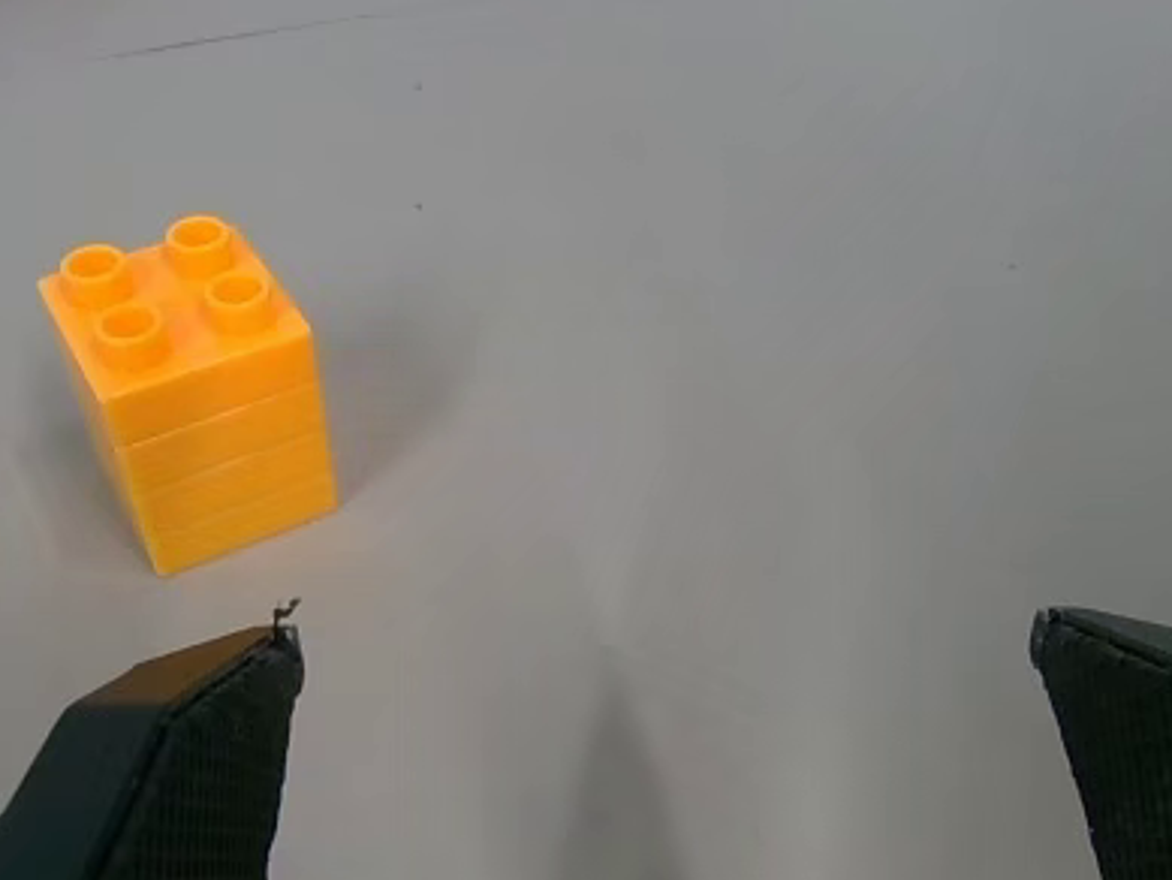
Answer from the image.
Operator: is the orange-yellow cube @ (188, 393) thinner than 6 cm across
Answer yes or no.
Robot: Yes.
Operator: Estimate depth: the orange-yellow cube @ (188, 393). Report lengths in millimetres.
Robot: 171 mm or so.
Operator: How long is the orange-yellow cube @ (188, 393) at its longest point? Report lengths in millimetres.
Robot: About 48 mm.
